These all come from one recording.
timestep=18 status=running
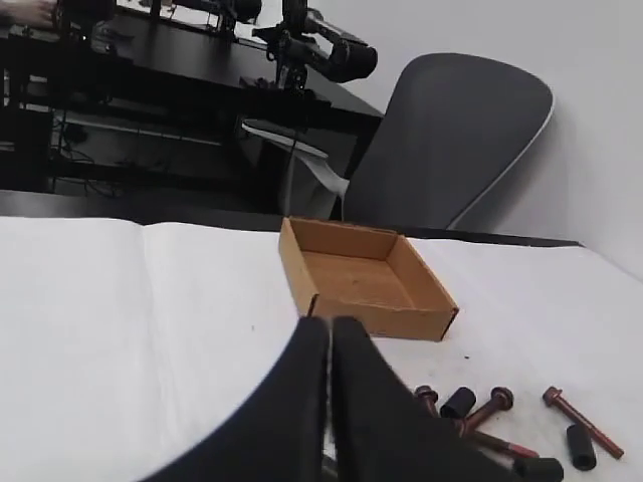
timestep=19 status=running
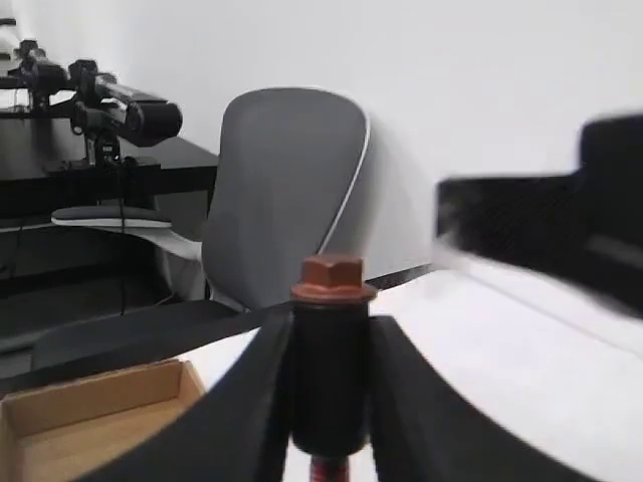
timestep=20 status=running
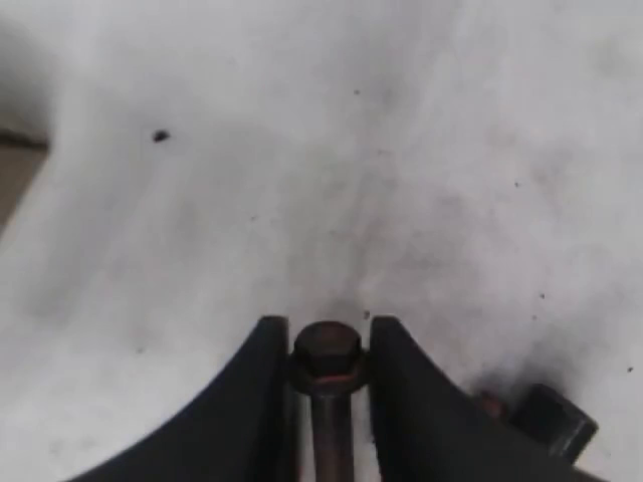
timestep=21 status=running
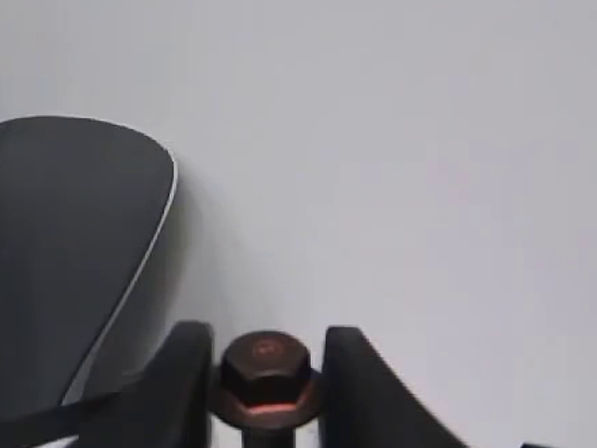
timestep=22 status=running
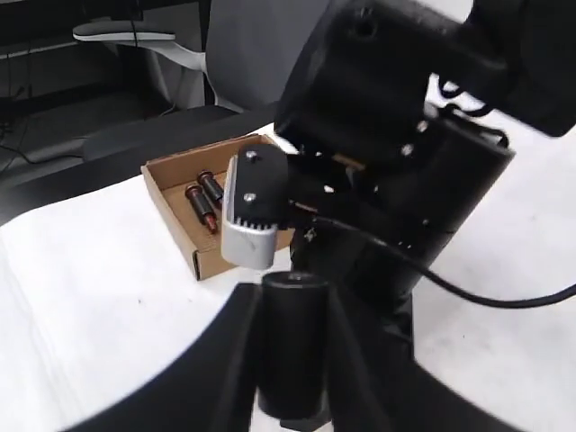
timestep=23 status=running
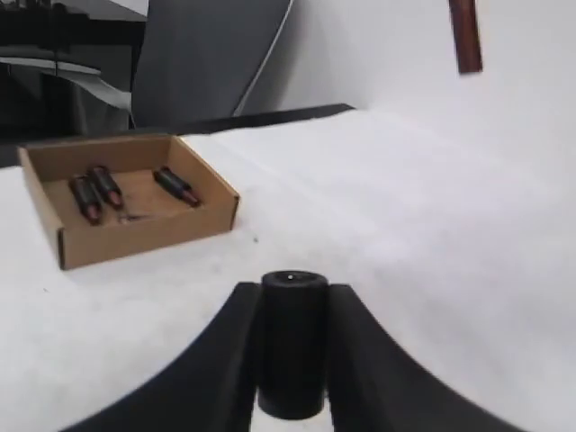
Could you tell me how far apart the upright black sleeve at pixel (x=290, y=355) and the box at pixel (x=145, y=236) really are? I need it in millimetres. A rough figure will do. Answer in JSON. {"estimate_mm": 284}
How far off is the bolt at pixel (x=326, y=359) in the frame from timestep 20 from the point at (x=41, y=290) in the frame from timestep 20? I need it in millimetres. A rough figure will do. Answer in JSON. {"estimate_mm": 91}
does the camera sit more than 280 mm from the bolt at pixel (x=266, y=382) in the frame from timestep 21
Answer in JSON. {"estimate": false}
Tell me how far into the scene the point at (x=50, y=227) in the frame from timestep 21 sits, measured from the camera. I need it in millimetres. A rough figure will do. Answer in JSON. {"estimate_mm": 984}
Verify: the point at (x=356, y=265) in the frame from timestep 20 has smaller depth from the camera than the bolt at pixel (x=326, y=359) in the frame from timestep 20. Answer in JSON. {"estimate": false}
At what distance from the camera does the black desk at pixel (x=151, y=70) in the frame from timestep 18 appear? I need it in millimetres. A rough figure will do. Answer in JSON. {"estimate_mm": 1230}
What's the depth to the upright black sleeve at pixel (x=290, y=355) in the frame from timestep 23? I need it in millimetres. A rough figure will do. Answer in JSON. {"estimate_mm": 105}
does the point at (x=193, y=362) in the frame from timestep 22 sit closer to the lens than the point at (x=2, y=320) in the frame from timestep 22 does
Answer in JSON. {"estimate": true}
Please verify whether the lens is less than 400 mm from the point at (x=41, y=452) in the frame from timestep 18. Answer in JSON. {"estimate": true}
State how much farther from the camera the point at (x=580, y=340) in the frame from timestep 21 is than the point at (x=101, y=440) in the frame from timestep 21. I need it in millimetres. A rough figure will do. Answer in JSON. {"estimate_mm": 593}
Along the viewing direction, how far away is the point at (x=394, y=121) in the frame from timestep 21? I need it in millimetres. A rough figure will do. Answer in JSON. {"estimate_mm": 773}
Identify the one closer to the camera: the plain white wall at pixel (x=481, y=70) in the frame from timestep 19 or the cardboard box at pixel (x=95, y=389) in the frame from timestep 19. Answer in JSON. {"estimate": "cardboard box"}
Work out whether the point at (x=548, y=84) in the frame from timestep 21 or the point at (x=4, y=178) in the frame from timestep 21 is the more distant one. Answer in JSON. {"estimate": "point at (x=4, y=178) in the frame from timestep 21"}
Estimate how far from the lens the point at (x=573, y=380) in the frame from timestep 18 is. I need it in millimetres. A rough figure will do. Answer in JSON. {"estimate_mm": 497}
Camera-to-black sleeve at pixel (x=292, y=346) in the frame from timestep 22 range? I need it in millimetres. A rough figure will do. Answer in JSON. {"estimate_mm": 107}
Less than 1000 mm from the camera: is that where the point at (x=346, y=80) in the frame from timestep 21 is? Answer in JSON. {"estimate": true}
